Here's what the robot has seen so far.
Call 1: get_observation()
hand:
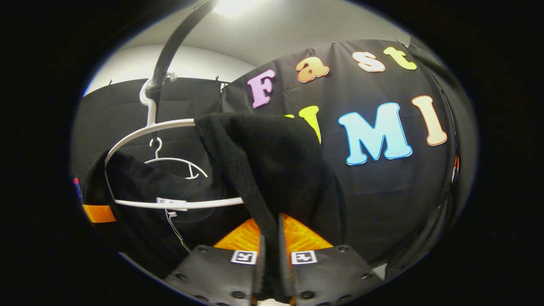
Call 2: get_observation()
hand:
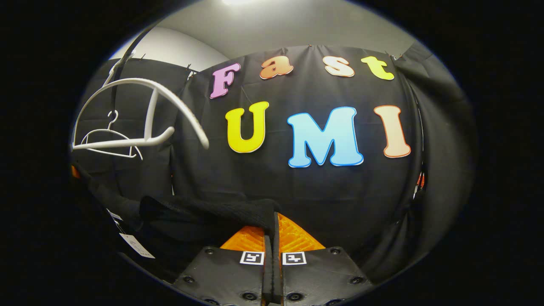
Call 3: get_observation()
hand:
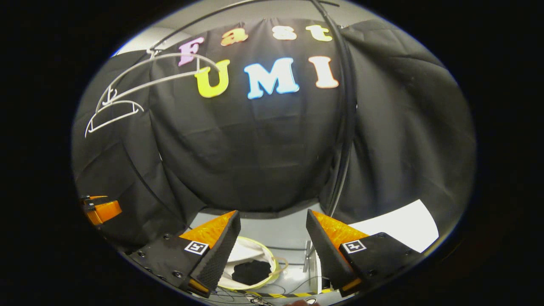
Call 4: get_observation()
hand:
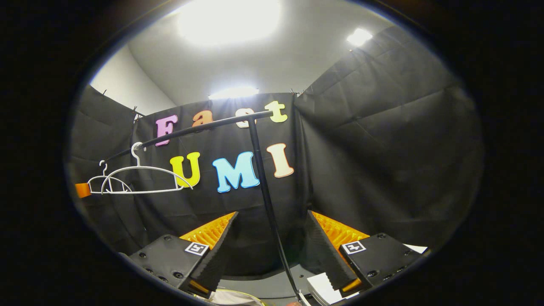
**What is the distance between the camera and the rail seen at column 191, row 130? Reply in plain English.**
Along the camera's viewing axis, the rail seen at column 191, row 130 is 12.3in out.

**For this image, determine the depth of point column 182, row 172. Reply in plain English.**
The picture puts point column 182, row 172 at a depth of 36.0in.

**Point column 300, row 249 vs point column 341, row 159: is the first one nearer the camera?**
no

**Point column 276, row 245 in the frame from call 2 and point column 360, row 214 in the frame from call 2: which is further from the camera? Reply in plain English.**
Between point column 276, row 245 in the frame from call 2 and point column 360, row 214 in the frame from call 2, the object deeper in the scene is point column 360, row 214 in the frame from call 2.

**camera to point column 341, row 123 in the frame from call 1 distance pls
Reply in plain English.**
Relative to the camera, point column 341, row 123 in the frame from call 1 sits at a depth of 23.5in.

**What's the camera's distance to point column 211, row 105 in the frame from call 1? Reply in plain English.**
In camera coordinates, point column 211, row 105 in the frame from call 1 has a depth of 41.5in.

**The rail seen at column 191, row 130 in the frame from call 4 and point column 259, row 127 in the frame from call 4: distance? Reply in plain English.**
The rail seen at column 191, row 130 in the frame from call 4 and point column 259, row 127 in the frame from call 4 are 33.2in apart.

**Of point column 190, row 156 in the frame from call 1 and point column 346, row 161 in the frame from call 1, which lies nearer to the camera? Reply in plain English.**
Measured from the camera, the closer of point column 190, row 156 in the frame from call 1 and point column 346, row 161 in the frame from call 1 is point column 346, row 161 in the frame from call 1.

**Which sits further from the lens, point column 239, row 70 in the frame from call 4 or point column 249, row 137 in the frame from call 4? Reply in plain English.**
Of the two, point column 249, row 137 in the frame from call 4 and point column 239, row 70 in the frame from call 4, the farther is point column 239, row 70 in the frame from call 4.

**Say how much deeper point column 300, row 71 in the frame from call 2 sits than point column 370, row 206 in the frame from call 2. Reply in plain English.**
Subtracting the depth of point column 370, row 206 in the frame from call 2 from that of point column 300, row 71 in the frame from call 2 gives 8.7in.

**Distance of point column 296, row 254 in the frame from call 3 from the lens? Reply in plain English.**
The z-distance from the camera to point column 296, row 254 in the frame from call 3 is 26.8in.

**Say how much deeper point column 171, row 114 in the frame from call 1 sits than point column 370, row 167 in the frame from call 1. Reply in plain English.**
From the viewpoint, point column 171, row 114 in the frame from call 1 is farther than point column 370, row 167 in the frame from call 1 by approximately 11.2in.

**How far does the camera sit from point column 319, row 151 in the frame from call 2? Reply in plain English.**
Looking through the camera, point column 319, row 151 in the frame from call 2 is about 21.6in away.

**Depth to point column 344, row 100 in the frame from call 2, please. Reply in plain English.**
The depth of point column 344, row 100 in the frame from call 2 is 21.2in.

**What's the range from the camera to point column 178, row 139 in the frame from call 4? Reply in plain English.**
Seen from the camera, point column 178, row 139 in the frame from call 4 lies at a depth of 39.1in.

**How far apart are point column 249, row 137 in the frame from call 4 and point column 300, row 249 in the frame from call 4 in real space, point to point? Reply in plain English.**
The real-world distance between point column 249, row 137 in the frame from call 4 and point column 300, row 249 in the frame from call 4 is approximately 46.5in.

